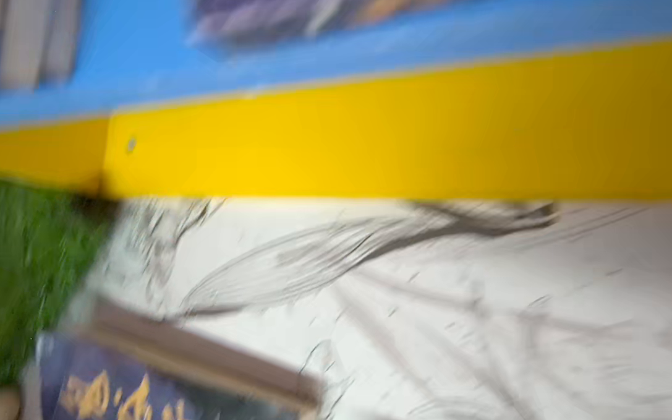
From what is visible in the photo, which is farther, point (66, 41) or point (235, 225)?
point (235, 225)

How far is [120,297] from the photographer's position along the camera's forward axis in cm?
31.4

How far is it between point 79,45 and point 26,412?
36.0 centimetres

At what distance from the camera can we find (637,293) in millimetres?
174

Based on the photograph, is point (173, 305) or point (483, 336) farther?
point (173, 305)

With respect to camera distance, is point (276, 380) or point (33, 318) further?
point (33, 318)

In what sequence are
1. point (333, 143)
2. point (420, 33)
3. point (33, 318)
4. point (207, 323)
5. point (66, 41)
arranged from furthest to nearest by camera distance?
point (33, 318)
point (207, 323)
point (333, 143)
point (66, 41)
point (420, 33)

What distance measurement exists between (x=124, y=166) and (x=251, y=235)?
12.6 centimetres

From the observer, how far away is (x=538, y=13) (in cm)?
7.3

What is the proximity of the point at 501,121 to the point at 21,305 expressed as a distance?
0.364m

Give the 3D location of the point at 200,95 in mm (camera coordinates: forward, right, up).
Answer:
(114, -36, 28)

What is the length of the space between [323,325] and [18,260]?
26.4 cm

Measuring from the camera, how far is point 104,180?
12.80 inches

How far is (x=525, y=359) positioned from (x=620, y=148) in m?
0.092

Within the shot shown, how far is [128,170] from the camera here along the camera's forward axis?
316 millimetres

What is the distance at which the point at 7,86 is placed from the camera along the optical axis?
0.381 feet

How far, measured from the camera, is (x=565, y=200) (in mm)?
192

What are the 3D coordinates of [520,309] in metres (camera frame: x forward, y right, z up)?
(0.192, 0.085, -0.044)

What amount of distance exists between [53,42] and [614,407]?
9.26 inches

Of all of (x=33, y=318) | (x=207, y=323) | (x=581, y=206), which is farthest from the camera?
(x=33, y=318)

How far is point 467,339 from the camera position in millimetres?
199

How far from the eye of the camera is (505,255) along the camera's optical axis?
0.199 m

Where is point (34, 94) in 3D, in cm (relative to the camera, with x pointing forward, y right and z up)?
(13.4, -9.6, 3.4)
